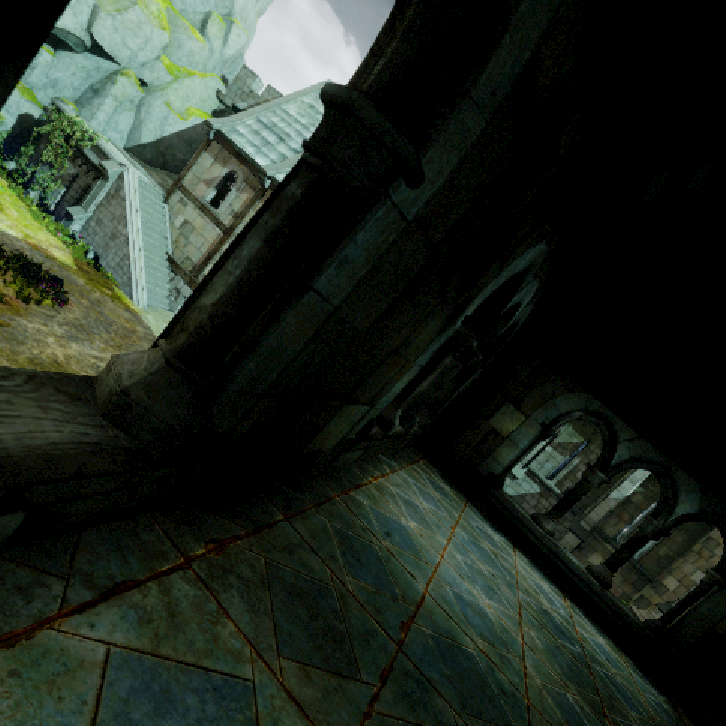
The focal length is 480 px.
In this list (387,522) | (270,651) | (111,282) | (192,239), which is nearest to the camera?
(270,651)

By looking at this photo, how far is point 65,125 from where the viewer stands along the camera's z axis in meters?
21.3

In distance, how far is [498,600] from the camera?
13.5ft

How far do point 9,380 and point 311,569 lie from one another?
63.4 inches

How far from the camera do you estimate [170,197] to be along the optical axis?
904 inches

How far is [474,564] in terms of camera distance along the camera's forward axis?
4499mm

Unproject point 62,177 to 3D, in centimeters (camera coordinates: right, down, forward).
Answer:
(-1362, -830, 2183)

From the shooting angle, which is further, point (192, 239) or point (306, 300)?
point (192, 239)

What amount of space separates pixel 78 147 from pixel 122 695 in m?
25.7

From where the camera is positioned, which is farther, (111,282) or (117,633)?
(111,282)

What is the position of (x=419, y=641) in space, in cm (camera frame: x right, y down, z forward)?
(30, 151, 252)

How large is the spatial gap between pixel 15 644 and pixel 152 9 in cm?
3092

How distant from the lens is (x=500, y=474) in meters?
7.03

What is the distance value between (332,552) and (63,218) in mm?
24279

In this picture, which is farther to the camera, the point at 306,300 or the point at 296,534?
the point at 296,534

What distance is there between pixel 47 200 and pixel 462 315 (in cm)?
2469

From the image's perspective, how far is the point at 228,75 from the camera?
29.9 metres

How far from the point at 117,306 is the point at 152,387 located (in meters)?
18.8

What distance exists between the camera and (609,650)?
5723 mm

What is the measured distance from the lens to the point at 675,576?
19.2m

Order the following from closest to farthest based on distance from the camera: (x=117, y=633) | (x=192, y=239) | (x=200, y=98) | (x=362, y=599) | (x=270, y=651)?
1. (x=117, y=633)
2. (x=270, y=651)
3. (x=362, y=599)
4. (x=192, y=239)
5. (x=200, y=98)

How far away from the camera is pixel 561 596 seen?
20.6 ft

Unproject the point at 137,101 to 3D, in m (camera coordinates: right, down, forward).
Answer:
(-11.62, -13.32, 25.20)
